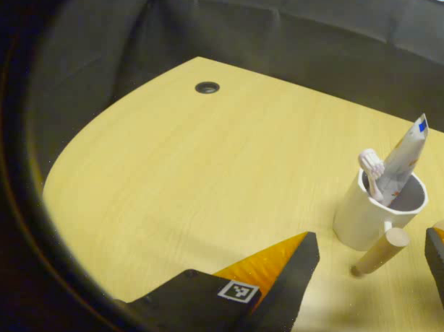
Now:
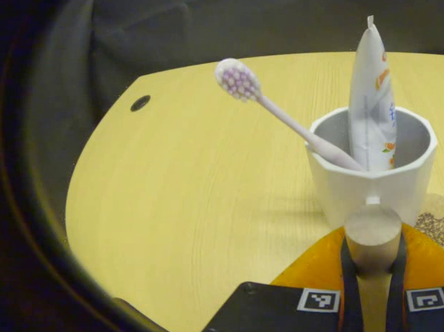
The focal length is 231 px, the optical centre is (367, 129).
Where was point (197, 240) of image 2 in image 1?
[281, 231]
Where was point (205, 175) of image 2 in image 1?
[288, 178]
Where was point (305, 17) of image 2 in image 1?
[376, 77]
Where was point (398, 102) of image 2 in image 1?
[429, 165]
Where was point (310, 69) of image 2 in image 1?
[366, 120]
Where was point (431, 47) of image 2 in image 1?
out of view
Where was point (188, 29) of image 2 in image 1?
[271, 38]
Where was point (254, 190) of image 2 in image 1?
[335, 202]
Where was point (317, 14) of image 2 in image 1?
[386, 78]
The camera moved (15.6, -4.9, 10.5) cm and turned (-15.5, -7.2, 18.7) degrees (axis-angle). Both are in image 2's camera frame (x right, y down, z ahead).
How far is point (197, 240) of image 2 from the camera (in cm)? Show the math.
In image 1: (281, 231)
Lens distortion: too large to triangulate
Estimated depth ~ 17.6 cm
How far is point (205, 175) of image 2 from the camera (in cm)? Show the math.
In image 1: (288, 178)
Lens distortion: too large to triangulate
Estimated depth ~ 24.8 cm
